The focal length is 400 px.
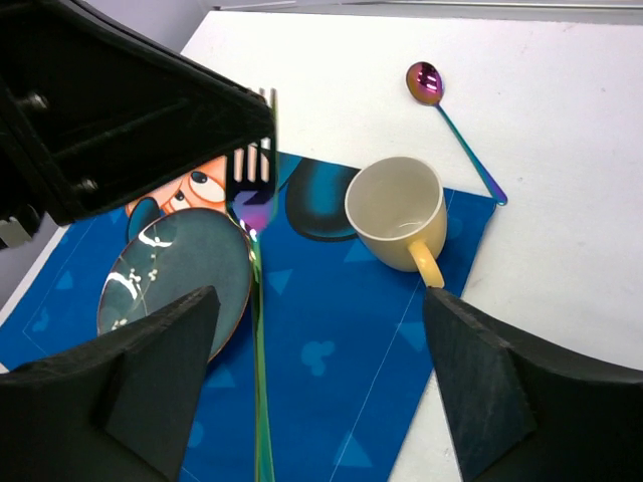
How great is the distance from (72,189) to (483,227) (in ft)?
1.14

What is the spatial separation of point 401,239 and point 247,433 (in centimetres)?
24.0

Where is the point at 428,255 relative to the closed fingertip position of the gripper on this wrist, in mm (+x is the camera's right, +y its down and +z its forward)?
(83, -9, 150)

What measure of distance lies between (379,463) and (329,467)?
4.5 centimetres

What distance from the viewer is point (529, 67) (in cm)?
44.6

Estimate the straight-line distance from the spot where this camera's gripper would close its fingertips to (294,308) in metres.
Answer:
0.27

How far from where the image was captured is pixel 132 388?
0.282 ft

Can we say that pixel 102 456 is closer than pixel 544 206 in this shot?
Yes

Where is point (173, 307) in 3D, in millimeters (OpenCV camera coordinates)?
(-43, 20, 117)

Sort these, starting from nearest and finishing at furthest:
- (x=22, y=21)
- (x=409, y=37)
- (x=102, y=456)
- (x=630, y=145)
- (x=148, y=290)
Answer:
(x=102, y=456), (x=22, y=21), (x=630, y=145), (x=148, y=290), (x=409, y=37)

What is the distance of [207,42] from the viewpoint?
70.6cm

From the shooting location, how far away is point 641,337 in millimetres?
306

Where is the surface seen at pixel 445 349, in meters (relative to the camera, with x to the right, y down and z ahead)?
(0.039, 0.034, 0.122)

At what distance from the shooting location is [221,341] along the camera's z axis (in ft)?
1.33

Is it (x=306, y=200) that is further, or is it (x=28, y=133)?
(x=306, y=200)

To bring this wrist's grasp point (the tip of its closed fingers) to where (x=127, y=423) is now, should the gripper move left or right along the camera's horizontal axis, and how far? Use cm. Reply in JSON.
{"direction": "left", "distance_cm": 4.1}

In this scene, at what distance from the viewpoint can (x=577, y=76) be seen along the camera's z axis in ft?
1.38

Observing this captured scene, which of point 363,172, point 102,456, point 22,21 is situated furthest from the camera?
point 363,172

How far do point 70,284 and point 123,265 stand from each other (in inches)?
4.63

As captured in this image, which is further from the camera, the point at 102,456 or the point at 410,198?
the point at 410,198

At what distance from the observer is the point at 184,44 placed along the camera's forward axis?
765 mm

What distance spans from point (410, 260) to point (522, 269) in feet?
0.36

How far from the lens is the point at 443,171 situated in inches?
16.88

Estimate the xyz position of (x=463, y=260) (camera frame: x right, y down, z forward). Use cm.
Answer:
(13.8, 2.0, 37.5)

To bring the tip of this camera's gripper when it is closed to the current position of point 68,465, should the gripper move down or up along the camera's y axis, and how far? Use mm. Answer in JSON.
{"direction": "down", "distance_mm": 18}

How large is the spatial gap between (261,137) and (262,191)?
0.081 feet

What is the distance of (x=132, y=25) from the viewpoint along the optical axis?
67.7cm
